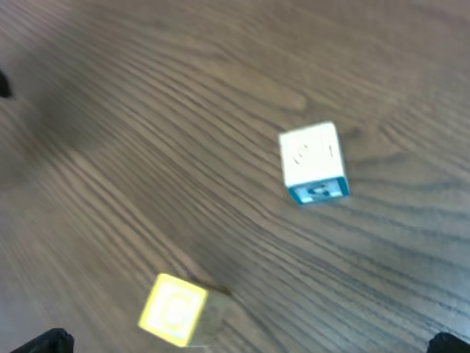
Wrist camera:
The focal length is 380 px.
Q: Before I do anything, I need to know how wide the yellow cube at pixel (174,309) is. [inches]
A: 1.7 in
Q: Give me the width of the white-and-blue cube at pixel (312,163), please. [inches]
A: 1.2 in
